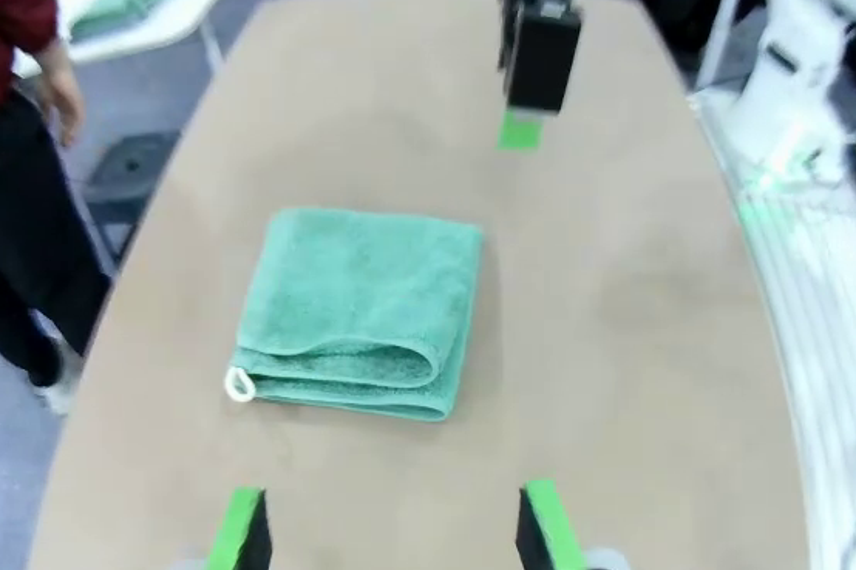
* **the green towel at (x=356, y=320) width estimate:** 176 mm
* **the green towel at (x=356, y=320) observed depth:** 428 mm
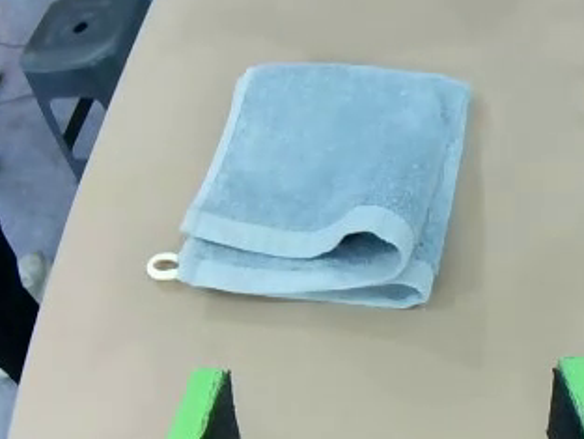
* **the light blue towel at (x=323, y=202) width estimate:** 169 mm
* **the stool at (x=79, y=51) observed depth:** 1289 mm
